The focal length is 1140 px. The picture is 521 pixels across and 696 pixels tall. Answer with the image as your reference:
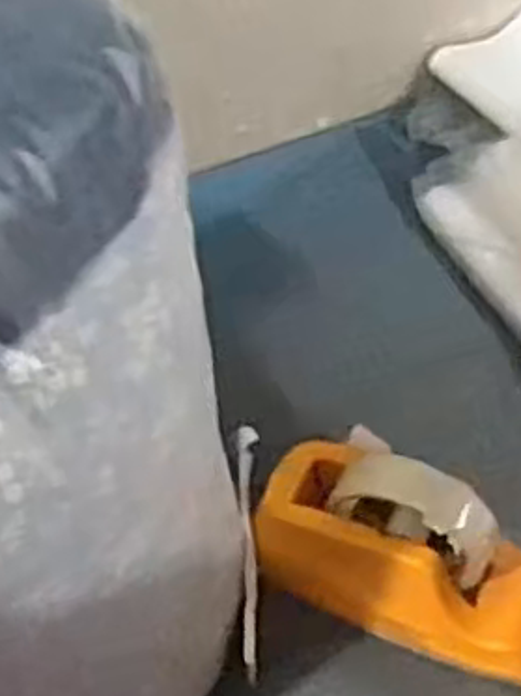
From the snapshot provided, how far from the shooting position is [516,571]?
2.003 ft

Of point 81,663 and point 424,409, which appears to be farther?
point 424,409

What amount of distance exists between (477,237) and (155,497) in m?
0.431

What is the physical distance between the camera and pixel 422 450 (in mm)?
754

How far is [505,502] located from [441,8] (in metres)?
0.354

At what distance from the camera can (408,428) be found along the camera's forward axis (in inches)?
29.99

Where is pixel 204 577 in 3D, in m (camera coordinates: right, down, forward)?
(-0.025, 0.104, 0.512)

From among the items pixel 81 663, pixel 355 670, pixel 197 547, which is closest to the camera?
pixel 81 663

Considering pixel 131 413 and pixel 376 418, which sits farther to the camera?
pixel 376 418

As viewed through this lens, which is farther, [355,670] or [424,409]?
[424,409]

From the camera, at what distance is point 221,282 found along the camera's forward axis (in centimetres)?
82.8

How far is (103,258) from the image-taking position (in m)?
0.346

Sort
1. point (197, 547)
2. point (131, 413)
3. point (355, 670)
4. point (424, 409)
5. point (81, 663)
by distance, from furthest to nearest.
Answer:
1. point (424, 409)
2. point (355, 670)
3. point (197, 547)
4. point (81, 663)
5. point (131, 413)

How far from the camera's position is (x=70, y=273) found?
0.337 m

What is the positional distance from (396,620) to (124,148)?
348mm

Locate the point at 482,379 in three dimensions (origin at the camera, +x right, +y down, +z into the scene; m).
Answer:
(0.149, 0.021, 0.754)

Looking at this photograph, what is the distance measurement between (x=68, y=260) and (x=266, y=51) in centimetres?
48.6

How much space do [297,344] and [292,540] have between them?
214mm

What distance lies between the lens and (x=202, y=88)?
2.566ft

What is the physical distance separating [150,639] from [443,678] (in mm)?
201

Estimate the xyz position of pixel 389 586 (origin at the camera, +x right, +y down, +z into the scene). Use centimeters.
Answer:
(6.8, 12.7, 59.2)

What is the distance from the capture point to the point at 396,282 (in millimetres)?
799

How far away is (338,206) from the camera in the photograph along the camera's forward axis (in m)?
0.830
